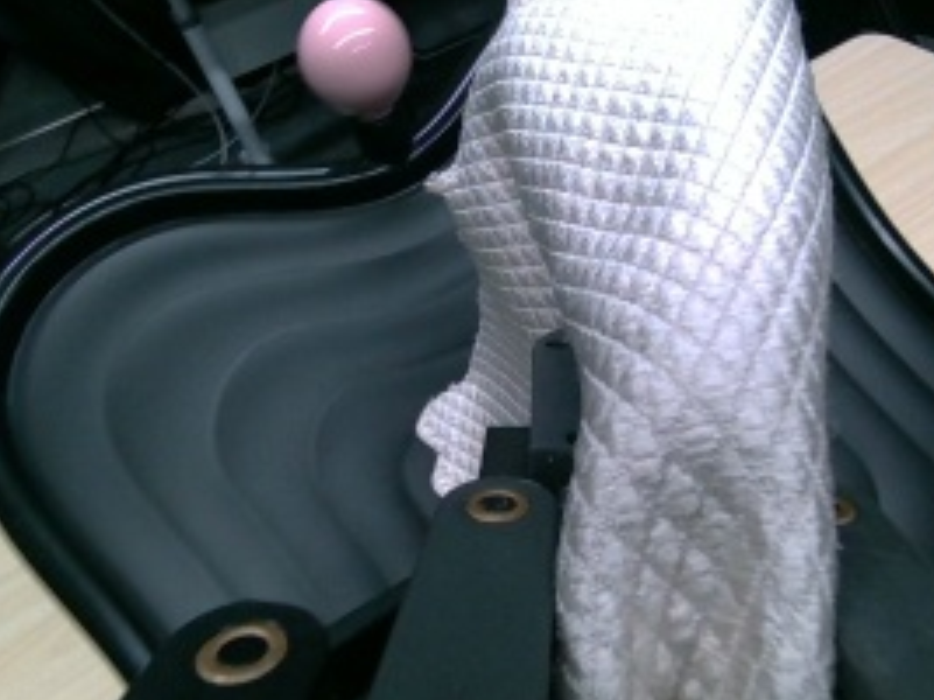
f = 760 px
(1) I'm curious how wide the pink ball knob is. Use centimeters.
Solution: Maybe 3.1 cm.
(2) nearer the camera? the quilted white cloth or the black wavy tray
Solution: The quilted white cloth is the nearer one.
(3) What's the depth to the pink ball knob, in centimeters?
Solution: I'd estimate 20.7 cm.
